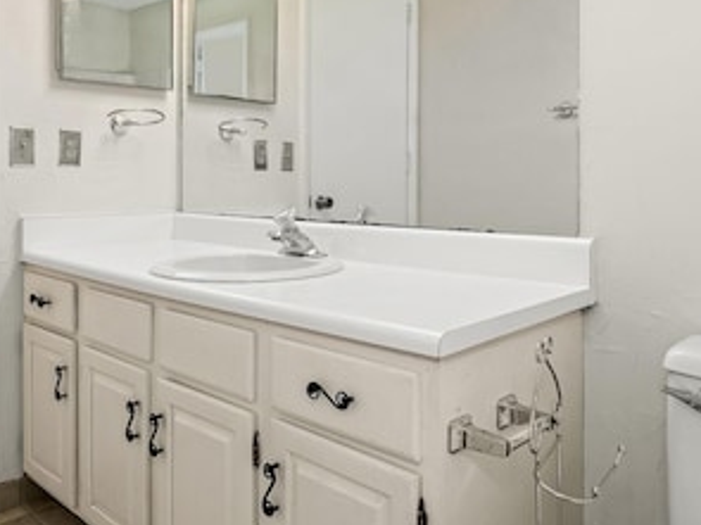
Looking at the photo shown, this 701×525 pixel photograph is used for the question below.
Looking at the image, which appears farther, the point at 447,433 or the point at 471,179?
the point at 471,179

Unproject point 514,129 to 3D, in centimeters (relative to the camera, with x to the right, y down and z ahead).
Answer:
(37, -31, 149)

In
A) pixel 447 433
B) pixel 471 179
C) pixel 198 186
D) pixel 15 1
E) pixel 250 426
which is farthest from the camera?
pixel 198 186

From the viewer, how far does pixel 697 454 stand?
114 cm

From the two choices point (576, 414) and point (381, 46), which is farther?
point (381, 46)

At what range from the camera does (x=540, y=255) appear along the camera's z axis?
4.68 ft

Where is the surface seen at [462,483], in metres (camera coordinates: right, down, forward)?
(0.17, 0.33, 1.08)

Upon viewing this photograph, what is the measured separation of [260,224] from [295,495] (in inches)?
39.1

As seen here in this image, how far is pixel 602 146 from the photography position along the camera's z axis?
1.35 meters

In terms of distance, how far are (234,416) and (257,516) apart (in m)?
0.18

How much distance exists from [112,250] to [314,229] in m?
0.65

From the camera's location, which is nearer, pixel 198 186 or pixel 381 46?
pixel 381 46

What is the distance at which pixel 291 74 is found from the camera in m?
2.00

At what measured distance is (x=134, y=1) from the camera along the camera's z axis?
2.15m

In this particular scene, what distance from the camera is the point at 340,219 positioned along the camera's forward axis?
6.13 ft

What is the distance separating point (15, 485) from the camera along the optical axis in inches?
83.2

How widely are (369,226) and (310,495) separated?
0.77 metres

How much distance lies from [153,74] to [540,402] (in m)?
1.68

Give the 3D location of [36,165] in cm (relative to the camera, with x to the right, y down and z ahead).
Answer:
(-99, -31, 201)

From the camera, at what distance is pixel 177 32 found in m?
2.28

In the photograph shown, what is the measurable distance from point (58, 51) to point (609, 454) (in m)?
1.90

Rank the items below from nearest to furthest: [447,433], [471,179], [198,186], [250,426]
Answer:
[447,433] → [250,426] → [471,179] → [198,186]

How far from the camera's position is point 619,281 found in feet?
4.47
